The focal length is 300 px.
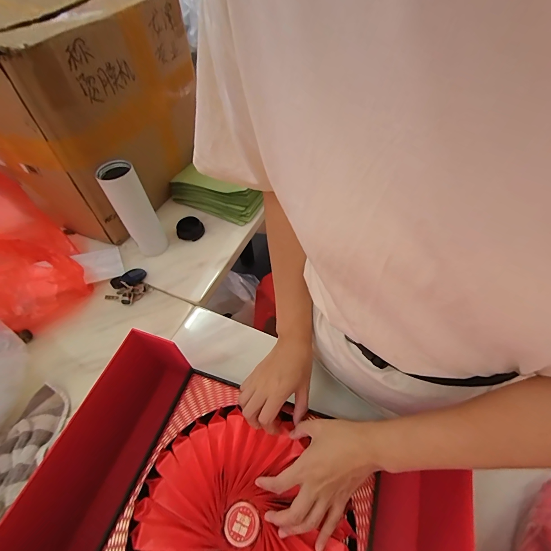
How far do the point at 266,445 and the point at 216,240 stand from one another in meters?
0.473

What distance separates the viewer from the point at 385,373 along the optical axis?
13.57 inches

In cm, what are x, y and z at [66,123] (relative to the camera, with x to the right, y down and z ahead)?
(-36.3, -26.3, 52.5)

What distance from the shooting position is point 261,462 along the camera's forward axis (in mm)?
402

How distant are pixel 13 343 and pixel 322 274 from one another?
556 mm

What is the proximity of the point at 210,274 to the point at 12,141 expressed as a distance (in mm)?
478

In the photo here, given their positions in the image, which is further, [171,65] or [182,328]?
[171,65]

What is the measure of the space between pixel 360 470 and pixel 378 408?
0.150 meters

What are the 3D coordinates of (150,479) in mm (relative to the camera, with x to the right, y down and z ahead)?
(-164, 268, 397)

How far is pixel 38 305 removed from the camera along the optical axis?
1.993 ft

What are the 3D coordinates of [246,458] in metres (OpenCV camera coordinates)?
(-0.039, 0.245, 0.405)

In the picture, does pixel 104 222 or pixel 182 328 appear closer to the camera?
pixel 182 328

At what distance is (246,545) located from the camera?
1.156ft

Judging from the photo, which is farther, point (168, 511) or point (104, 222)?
point (104, 222)

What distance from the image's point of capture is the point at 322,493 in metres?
0.340

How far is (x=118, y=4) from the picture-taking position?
976 millimetres

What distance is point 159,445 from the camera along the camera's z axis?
0.419 m

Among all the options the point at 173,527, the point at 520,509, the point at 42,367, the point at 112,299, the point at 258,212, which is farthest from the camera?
the point at 258,212

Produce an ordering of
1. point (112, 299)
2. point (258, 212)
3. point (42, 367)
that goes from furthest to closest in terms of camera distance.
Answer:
1. point (258, 212)
2. point (112, 299)
3. point (42, 367)

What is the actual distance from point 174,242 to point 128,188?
188 mm

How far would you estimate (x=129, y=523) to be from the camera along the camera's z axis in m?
0.371

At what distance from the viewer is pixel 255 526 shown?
362 millimetres

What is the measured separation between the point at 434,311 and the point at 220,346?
436mm
